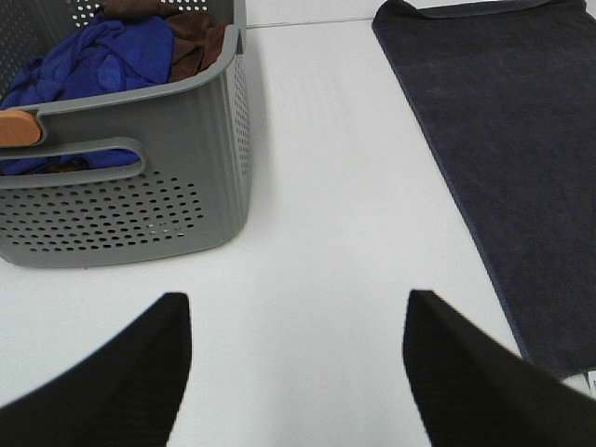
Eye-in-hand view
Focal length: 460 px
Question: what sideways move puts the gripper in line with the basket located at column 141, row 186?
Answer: left 0.112 m

